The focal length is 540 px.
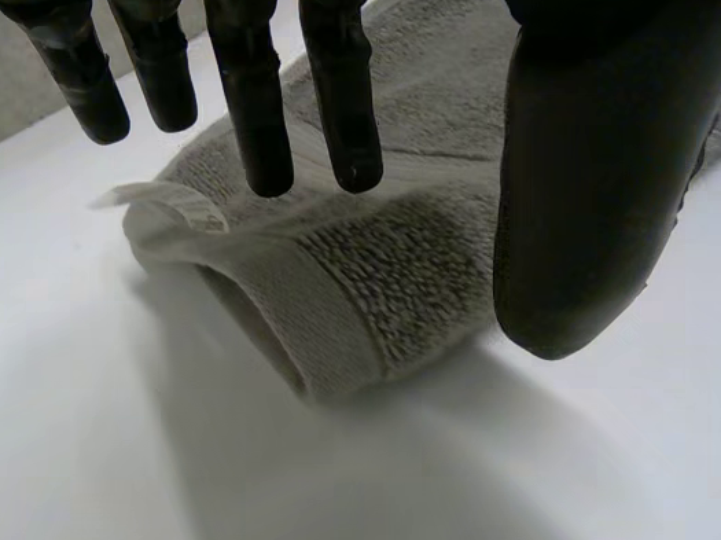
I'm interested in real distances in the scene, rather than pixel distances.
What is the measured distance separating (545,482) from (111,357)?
0.514 ft

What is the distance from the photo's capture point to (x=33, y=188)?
375mm

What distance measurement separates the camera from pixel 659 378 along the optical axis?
0.489 ft

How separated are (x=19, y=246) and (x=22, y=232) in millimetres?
19

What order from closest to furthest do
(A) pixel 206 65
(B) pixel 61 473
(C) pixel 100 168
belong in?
(B) pixel 61 473
(C) pixel 100 168
(A) pixel 206 65

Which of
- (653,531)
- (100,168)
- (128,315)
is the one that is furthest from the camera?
(100,168)

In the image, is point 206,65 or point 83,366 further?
point 206,65

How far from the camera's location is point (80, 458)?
0.17 metres

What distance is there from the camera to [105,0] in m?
0.56

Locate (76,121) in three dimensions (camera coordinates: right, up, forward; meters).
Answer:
(-0.266, 0.139, 0.493)

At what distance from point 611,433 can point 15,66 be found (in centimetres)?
63.7

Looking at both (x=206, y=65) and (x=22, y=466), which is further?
(x=206, y=65)

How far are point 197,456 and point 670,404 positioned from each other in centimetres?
13.4

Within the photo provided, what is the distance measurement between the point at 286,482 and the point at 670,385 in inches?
4.25

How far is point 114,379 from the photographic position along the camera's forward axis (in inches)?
7.52

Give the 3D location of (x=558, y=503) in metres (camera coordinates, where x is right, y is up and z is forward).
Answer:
(0.048, -0.057, 0.131)

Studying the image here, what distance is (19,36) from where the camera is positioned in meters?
0.54

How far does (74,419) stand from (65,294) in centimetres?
8.1

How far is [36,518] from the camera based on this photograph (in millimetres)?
159

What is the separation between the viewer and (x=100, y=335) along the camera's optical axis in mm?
212

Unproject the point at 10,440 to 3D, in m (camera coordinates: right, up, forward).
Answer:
(-0.125, -0.061, 0.184)

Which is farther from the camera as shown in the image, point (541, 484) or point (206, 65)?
point (206, 65)

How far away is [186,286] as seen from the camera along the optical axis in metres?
0.22
